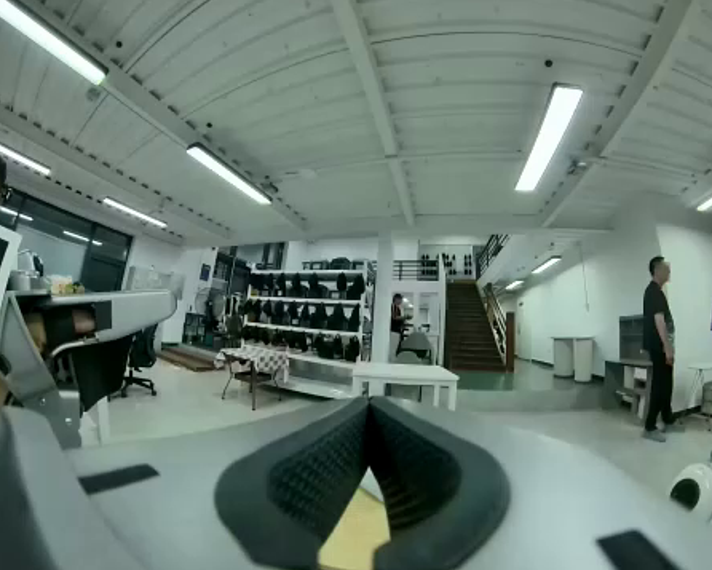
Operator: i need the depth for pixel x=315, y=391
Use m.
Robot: 3.31
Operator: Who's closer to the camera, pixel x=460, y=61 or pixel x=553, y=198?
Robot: pixel x=460, y=61
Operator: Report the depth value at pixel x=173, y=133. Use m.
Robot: 1.84
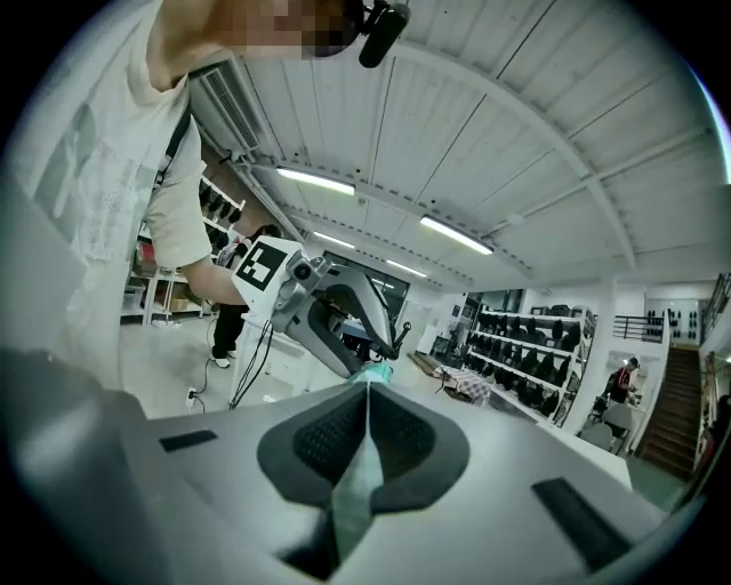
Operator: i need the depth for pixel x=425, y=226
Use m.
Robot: 3.03
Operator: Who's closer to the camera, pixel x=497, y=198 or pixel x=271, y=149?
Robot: pixel x=497, y=198
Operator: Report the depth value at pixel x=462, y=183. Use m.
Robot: 1.72
